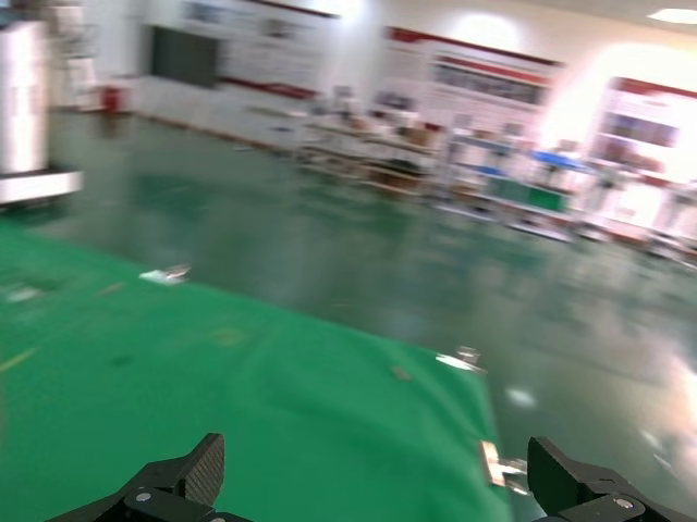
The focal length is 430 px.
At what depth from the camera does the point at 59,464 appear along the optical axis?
421 millimetres

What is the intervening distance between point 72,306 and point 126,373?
20.4cm

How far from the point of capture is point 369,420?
59.3cm

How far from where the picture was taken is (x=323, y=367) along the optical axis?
2.261 ft

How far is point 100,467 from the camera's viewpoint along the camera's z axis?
0.43m

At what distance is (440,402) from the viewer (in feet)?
2.18

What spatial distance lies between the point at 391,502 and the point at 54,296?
61.4cm

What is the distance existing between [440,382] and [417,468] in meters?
0.21

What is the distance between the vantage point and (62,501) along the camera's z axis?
1.274ft

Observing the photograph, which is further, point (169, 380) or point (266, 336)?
point (266, 336)

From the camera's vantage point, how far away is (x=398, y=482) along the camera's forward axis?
502mm

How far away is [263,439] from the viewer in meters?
0.52

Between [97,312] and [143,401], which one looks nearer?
[143,401]

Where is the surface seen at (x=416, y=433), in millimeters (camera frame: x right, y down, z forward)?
(91, 236, 590)

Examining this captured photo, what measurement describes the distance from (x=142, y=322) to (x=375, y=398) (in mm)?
392

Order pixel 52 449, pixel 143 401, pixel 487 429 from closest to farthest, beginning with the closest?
1. pixel 52 449
2. pixel 143 401
3. pixel 487 429

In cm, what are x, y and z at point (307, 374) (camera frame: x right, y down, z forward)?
(-6.7, 17.2, 66.1)

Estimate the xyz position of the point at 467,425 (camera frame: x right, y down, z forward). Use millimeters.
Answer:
(173, 240, 628)

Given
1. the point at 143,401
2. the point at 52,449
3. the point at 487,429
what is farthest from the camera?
the point at 487,429

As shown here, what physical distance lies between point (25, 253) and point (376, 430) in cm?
73.4

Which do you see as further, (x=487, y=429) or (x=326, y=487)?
(x=487, y=429)

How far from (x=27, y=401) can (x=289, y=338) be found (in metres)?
0.37

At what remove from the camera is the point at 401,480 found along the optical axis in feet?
1.66
